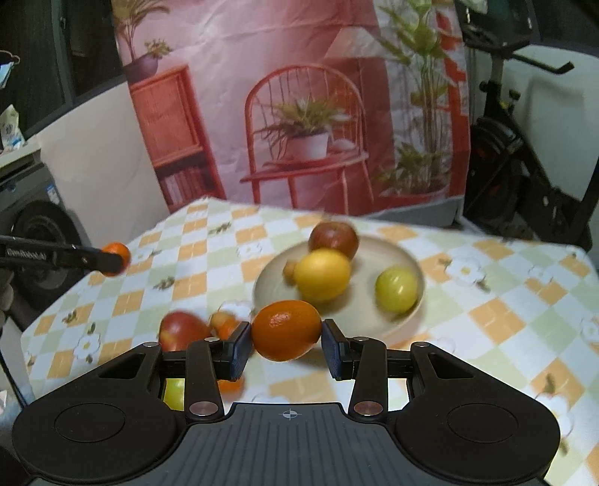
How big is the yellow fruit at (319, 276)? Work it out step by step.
Real size: about 6.4 cm
Opposite edges: (298, 288), (349, 260)
Size in the image = sqrt((349 - 298)^2 + (288 - 260)^2) = 58 px
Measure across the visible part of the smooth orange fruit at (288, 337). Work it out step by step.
Real size: about 3.0 cm
Opposite edges: (280, 301), (293, 358)
Size in the image = sqrt((293 - 280)^2 + (358 - 301)^2) = 58 px
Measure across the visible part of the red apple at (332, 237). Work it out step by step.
Real size: about 6.1 cm
Opposite edges: (311, 233), (359, 243)
Size in the image = sqrt((359 - 311)^2 + (243 - 233)^2) = 49 px
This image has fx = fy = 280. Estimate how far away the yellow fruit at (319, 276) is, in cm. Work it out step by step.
Distance from the camera = focal length * real size / size in the image = 280 * 6.4 / 58 = 30.9 cm
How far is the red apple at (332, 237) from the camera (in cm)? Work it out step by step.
Distance from the camera = focal length * real size / size in the image = 280 * 6.1 / 49 = 34.9 cm
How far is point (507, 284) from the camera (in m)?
0.270
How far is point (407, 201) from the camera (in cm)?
106.0
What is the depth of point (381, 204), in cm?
105.4
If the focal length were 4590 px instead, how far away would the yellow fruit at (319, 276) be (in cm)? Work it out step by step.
Distance from the camera = focal length * real size / size in the image = 4590 * 6.4 / 58 = 506.5 cm
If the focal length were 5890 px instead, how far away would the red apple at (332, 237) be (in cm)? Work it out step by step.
Distance from the camera = focal length * real size / size in the image = 5890 * 6.1 / 49 = 733.2 cm
